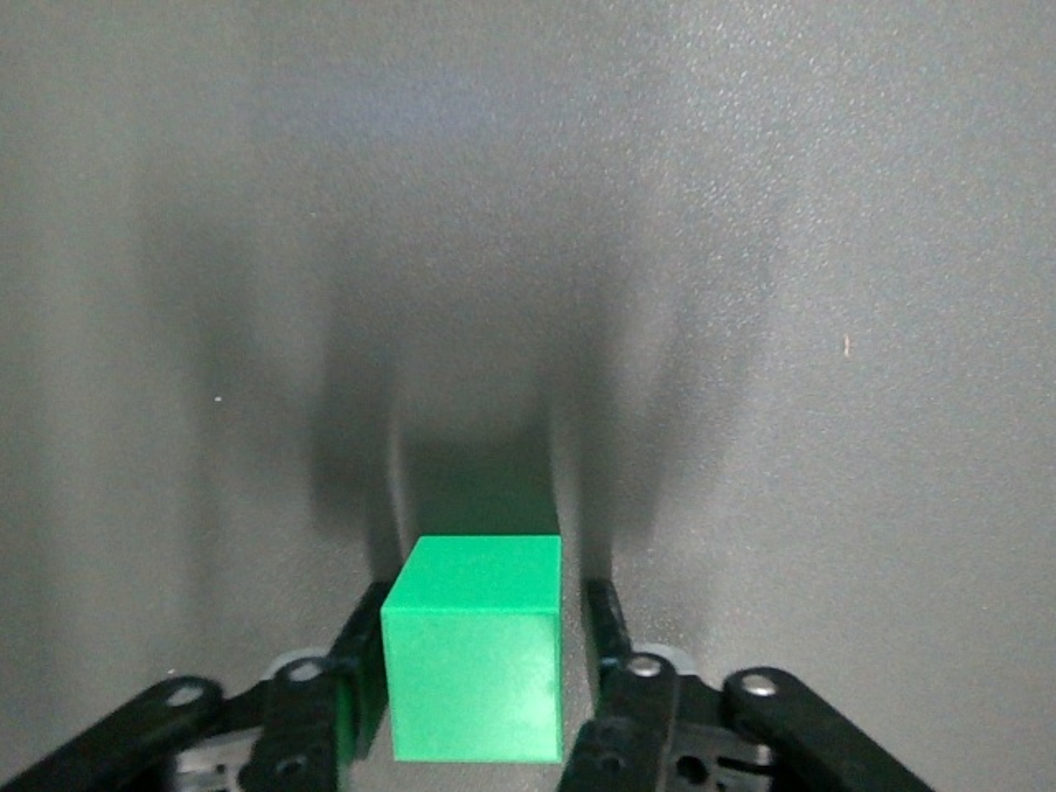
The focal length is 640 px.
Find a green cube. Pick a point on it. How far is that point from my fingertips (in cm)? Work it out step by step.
Where the fingertips would meet: pixel (493, 644), depth ≈ 16.4 cm
Green cube: pixel (471, 611), depth ≈ 12.3 cm
Ahead = object depth - fingertip depth = 12.3 - 16.4 = -4.1 cm
Right of the fingertips ≈ -0.2 cm
Down from the fingertips ≈ -2.2 cm
Distance = √(ahead² + right² + down²) = √((-4.1)² + (-0.2)² + (-2.2)²) = 4.7 cm
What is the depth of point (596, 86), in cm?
13.3
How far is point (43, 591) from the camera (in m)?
0.164
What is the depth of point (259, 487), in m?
0.155
